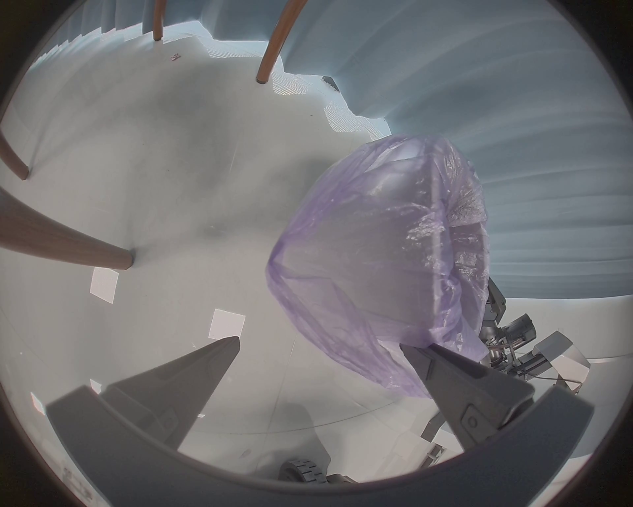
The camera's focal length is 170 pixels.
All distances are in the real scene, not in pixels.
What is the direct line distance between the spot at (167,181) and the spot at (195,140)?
3 in

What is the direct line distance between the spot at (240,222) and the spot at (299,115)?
11 in

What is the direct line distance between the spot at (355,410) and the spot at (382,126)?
34 in

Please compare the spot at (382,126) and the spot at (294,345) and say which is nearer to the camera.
the spot at (294,345)

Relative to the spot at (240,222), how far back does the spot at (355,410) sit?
5 in

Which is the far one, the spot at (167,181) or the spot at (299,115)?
the spot at (299,115)

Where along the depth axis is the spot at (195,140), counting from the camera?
8 in

